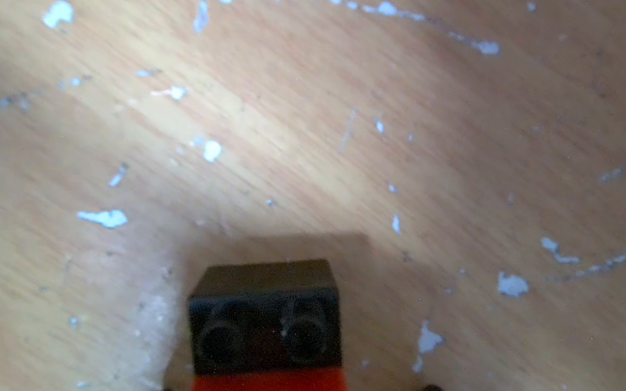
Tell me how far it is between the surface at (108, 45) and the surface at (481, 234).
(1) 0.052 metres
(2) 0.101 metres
2
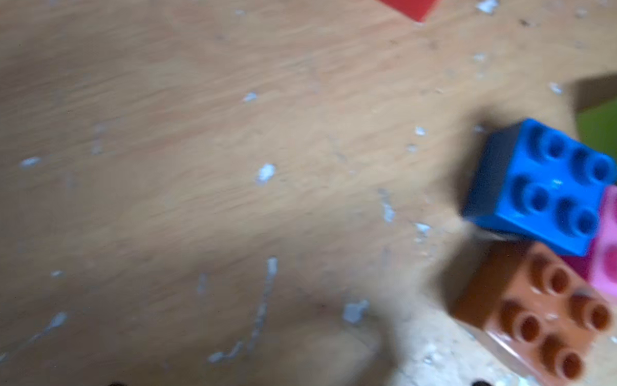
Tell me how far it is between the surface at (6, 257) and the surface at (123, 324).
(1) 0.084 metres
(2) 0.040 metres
2
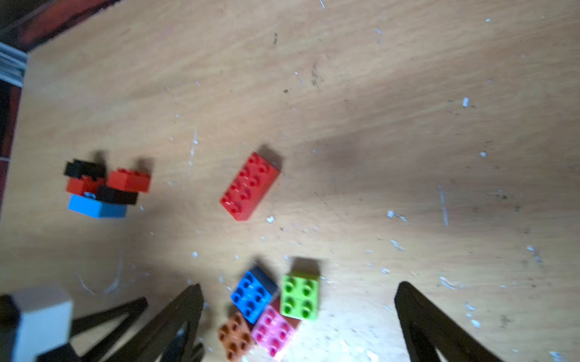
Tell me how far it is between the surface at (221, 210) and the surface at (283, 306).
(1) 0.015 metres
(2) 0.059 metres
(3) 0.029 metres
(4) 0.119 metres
4
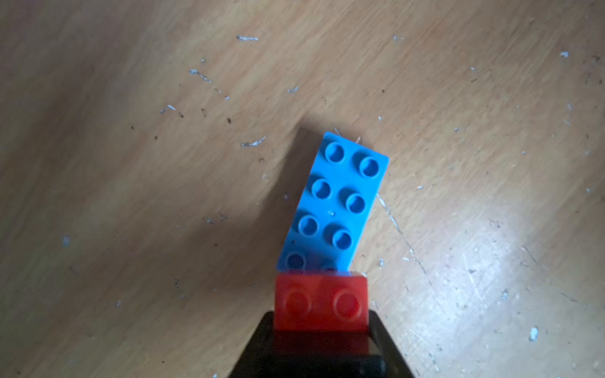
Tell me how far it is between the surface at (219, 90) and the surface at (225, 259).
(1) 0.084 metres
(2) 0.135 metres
1
